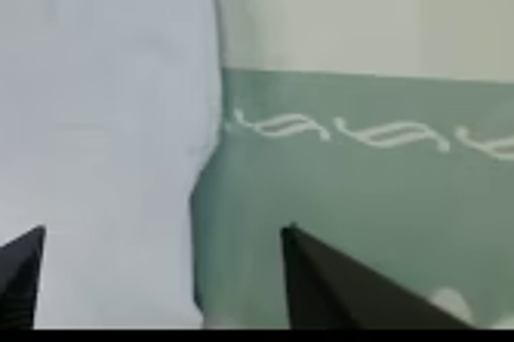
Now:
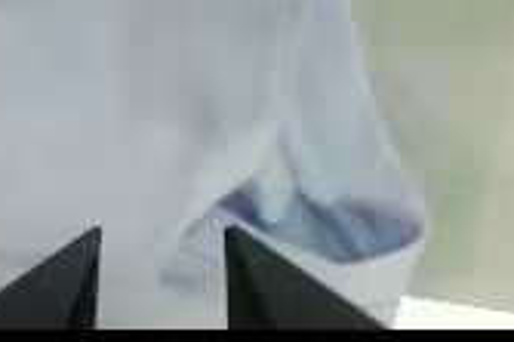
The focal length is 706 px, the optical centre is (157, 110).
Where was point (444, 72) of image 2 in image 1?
out of view
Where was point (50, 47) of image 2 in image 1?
out of view
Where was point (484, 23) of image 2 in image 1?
out of view
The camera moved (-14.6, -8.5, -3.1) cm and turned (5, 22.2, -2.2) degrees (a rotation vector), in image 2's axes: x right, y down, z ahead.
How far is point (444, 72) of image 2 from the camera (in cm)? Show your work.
In image 1: out of view, so can't triangulate
Estimated depth ≈ 20.0 cm
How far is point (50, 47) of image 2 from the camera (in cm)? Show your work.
In image 1: out of view, so can't triangulate
Estimated depth ≈ 22.3 cm
